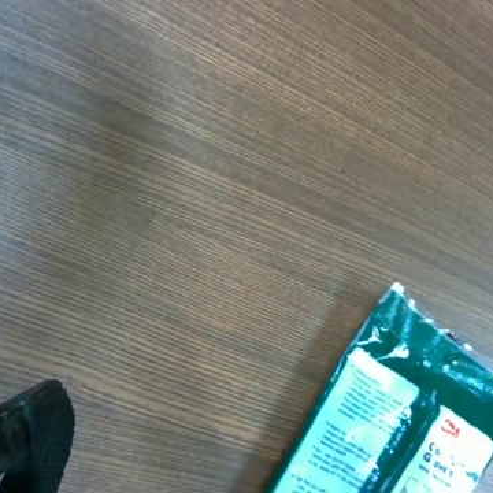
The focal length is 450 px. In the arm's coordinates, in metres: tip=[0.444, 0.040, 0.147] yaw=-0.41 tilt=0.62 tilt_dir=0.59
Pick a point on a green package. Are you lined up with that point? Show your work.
Green package: pixel (407, 422)
Where the gripper would land if lowered vertically: (194, 324)
Error right in the picture ~ 0.129 m
Error up in the picture ~ -0.063 m
Picture right, in the arm's axes = (cos(yaw), sin(yaw)) = (cos(-0.41), sin(-0.41)) = (0.917, -0.399)
Picture up, in the arm's axes = (-sin(yaw), cos(yaw)) = (0.399, 0.917)
Move = error right * picture right + error up * picture up = 0.129 * (0.917, -0.399) + (-0.063) * (0.399, 0.917) = (0.093, -0.109) m
Goal = tip + move = (0.444, 0.040) + (0.093, -0.109) = (0.537, -0.069) m
Distance to move = sqrt(0.093**2 + (-0.109)**2) = 0.143 m
Lined up (within 0.02 m)? 0.143 >= 0.02, so no
